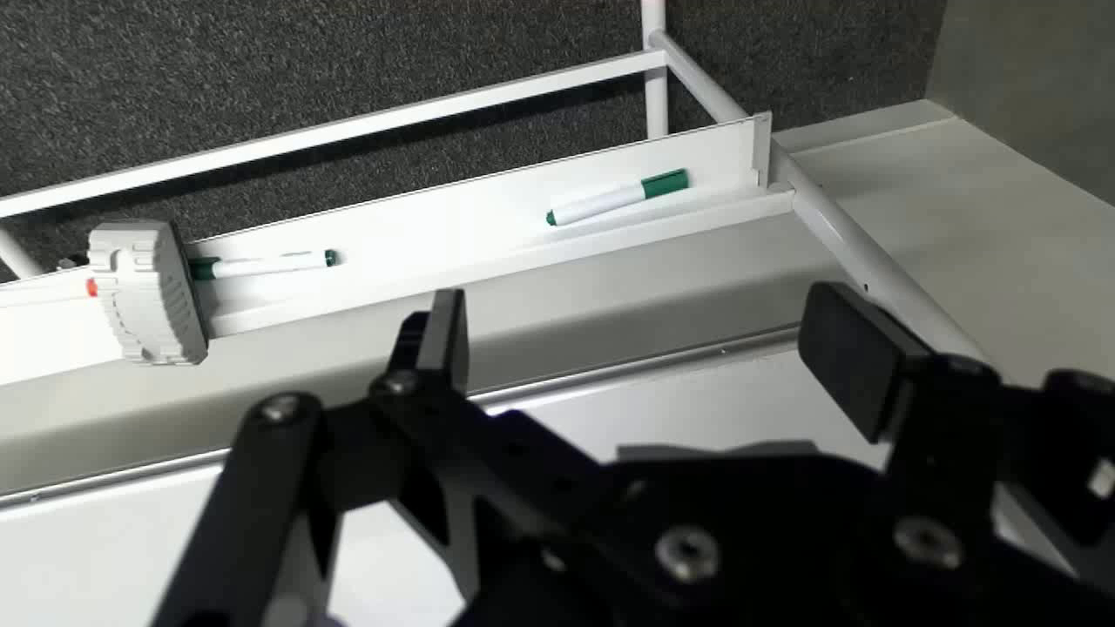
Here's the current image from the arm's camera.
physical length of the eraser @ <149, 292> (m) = 0.148
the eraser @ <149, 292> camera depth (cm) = 57.4
